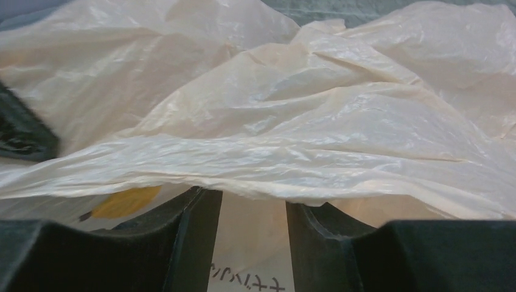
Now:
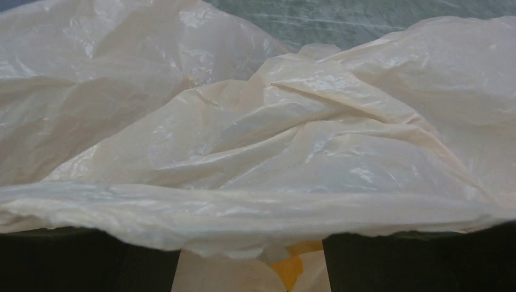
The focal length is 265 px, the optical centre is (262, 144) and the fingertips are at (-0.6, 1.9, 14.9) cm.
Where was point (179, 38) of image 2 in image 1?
[216, 14]
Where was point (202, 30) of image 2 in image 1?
[234, 7]
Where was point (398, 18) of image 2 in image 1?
[385, 8]
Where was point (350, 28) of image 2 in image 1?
[344, 17]
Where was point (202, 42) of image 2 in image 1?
[234, 16]
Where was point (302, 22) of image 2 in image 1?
[302, 13]
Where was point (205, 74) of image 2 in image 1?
[239, 40]
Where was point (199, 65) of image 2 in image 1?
[233, 33]
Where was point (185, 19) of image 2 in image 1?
[220, 0]
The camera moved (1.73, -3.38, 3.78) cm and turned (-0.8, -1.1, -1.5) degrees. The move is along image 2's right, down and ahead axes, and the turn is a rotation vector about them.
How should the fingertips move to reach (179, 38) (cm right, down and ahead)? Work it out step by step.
Match in image 1: (216, 14)
Lens distortion: small
Without the rotation = (216, 14) rotated by (0.8, 1.1, 1.5) degrees = (224, 9)
Shift in x = 224 - 179 = 45 px
Pixels from centre = 224 - 262 = -38 px
Depth = (focal length * move right - pixels from centre * move ahead) / shift = (265 * 1.73 - (-38) * 3.78) / 45 = (458.45 - (-143.64)) / 45 = 602.09 / 45 = 13.4 cm
Right of the camera = (x - centre x) * depth / focal length = (179 - 262) * 13.4 / 265 = -4.2 cm
Down from the camera = (y - centre y) * depth / focal length = (38 - 144) * 13.4 / 265 = -5.4 cm
From the fingertips = (right, down, depth) - fingertips = (-4.2, -5.4, 13.4) - (-0.6, 1.9, 14.9) = (-3.6, -7.3, -1.5) cm
Between the fingers? no
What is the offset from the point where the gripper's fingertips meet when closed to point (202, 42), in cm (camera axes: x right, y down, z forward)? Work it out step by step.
Match in image 1: (234, 16)
Lens distortion: small
Without the rotation = (234, 16) rotated by (0.8, 1.1, 1.5) degrees = (242, 11)
Shift in x = 242 - 202 = 40 px
Pixels from centre = 242 - 262 = -20 px
Depth = (focal length * move right - pixels from centre * move ahead) / shift = (265 * 1.73 - (-20) * 3.78) / 40 = (458.45 - (-75.6)) / 40 = 534.05 / 40 = 13.4 cm
Right of the camera = (x - centre x) * depth / focal length = (202 - 262) * 13.4 / 265 = -3.0 cm
Down from the camera = (y - centre y) * depth / focal length = (42 - 144) * 13.4 / 265 = -5.2 cm
From the fingertips = (right, down, depth) - fingertips = (-3.0, -5.2, 13.4) - (-0.6, 1.9, 14.9) = (-2.4, -7.1, -1.5) cm
Between the fingers? no
